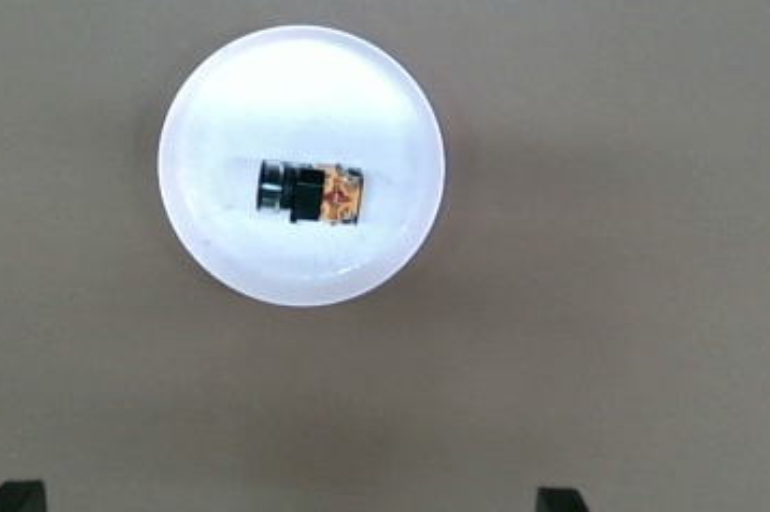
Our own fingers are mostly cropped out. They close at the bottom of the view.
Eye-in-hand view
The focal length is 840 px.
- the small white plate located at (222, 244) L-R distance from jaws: Left: 7 centimetres
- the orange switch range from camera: 53 centimetres
